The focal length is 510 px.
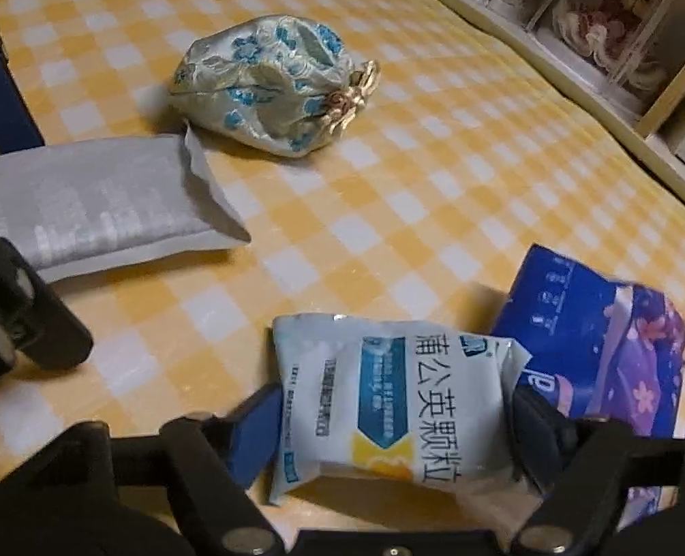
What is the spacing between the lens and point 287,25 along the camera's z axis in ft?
0.708

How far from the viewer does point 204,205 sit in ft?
0.606

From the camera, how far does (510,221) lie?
284 millimetres

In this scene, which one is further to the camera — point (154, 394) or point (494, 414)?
point (154, 394)

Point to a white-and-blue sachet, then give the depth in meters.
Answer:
(404, 396), 0.131 meters

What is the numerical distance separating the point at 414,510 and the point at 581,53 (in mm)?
553

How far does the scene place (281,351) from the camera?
0.504ft

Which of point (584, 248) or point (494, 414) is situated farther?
point (584, 248)

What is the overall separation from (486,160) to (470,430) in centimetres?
23.2

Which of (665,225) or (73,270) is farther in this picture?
(665,225)

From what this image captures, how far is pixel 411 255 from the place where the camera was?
0.236 m

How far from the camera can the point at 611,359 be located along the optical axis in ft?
0.531

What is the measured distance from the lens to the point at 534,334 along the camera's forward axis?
0.170 meters

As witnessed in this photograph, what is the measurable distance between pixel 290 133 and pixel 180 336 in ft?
0.360

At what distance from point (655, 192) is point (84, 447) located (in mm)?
486

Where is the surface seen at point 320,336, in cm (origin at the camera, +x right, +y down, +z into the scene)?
(-0.7, 1.8, 15.3)

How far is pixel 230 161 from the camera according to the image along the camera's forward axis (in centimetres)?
22.7

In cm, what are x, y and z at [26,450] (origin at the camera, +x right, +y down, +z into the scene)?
(-9.4, 5.0, 12.2)
